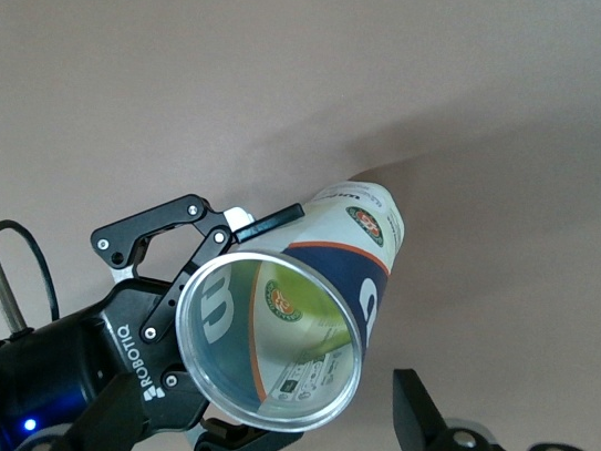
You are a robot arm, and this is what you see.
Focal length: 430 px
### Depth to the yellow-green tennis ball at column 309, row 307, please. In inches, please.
about 7.5 inches

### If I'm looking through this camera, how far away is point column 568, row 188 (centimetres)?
about 29.0 centimetres

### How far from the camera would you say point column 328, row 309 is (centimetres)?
about 18.8 centimetres

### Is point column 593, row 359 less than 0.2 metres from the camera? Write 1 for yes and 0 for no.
0

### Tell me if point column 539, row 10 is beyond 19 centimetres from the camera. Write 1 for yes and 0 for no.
1

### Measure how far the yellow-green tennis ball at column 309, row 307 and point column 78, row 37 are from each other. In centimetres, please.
about 37.8 centimetres

